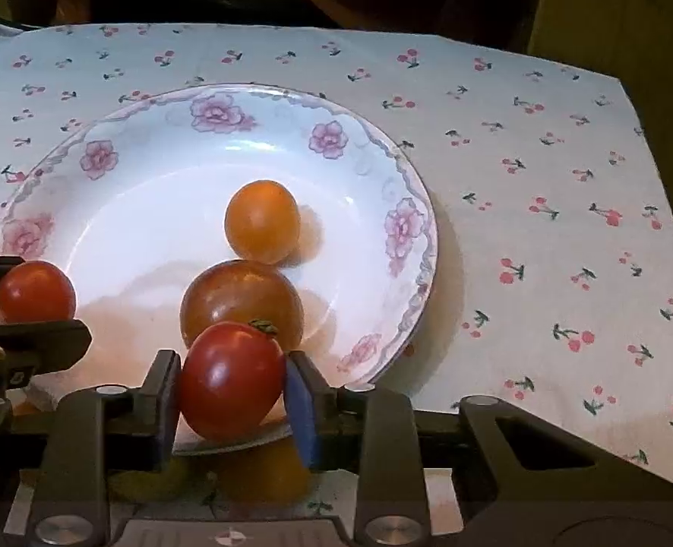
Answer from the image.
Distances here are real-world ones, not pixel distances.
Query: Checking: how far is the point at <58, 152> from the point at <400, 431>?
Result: roughly 0.217 m
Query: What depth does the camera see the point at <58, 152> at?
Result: roughly 0.234 m
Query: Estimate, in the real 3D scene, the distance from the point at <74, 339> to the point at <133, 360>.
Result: roughly 0.043 m
